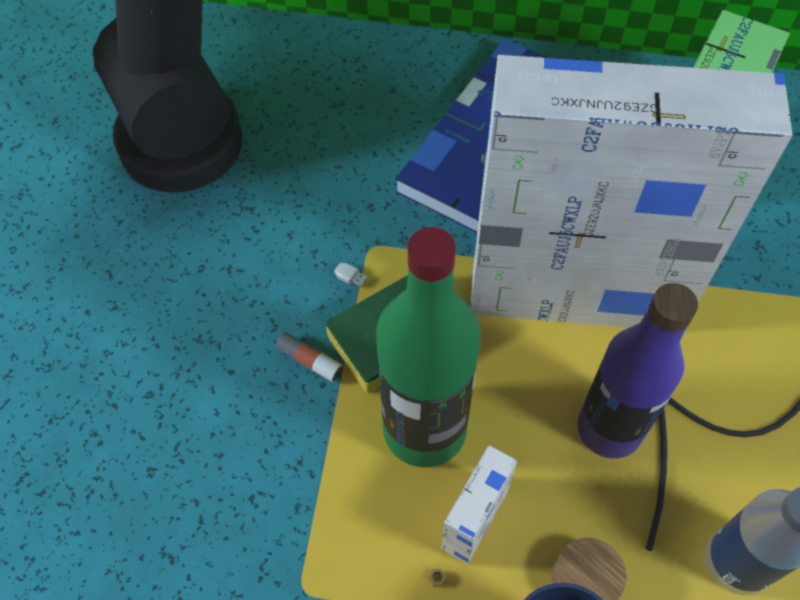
Prompt: Guess how far the battery at <309, 356> is from the lens. Use centimetres.
Response: 83.7 centimetres

Prompt: Range to the bottle at <637, 375>? Use centimetres.
Response: 67.3 centimetres

Prompt: Need the farther of the plug at <350, 274> and the cylinder at <591, 567> from the camera.
Response: the plug

Prompt: Looking at this photo, what's the depth of the spot at <390, 295>? Use centimetres.
Response: 85.4 centimetres

Prompt: What's the depth of the spot at <627, 379> in this frame? Use centimetres.
Response: 68.1 centimetres

Prompt: Need the closer of the spot at <469, 191> and the spot at <100, 11> to the camera.
Response: the spot at <469, 191>

